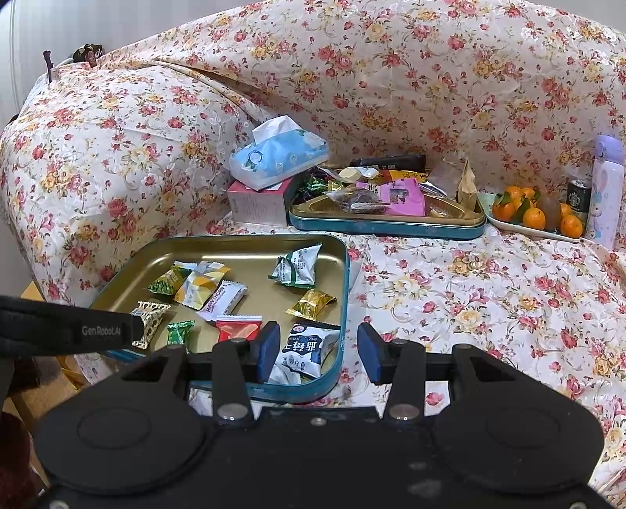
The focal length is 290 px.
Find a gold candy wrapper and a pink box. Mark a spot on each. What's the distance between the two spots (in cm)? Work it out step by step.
Gold candy wrapper: pixel (313, 301), depth ~ 29.4 cm
Pink box: pixel (261, 207), depth ~ 45.0 cm
Gap in the image plane ~ 14.9 cm
Depth gap = 45.0 - 29.4 = 15.6 cm
Distance = sqrt(gap in the image plane**2 + depth gap**2) = sqrt(14.9**2 + 15.6**2) = 21.6 cm
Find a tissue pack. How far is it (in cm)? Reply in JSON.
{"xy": [283, 149], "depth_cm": 43.9}
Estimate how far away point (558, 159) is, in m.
0.372
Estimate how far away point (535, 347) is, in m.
0.223
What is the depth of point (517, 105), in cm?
34.9
